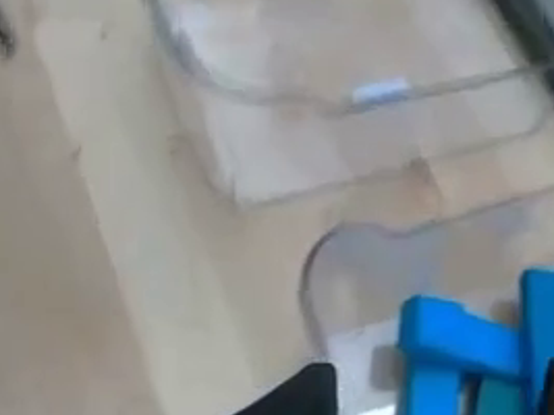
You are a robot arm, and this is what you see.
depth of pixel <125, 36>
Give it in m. 0.430
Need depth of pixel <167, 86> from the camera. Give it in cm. 41.5
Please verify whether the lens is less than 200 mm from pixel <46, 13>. no
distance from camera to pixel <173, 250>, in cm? 36.2
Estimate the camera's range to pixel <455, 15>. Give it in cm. 47.4
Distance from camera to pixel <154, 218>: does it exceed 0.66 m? no
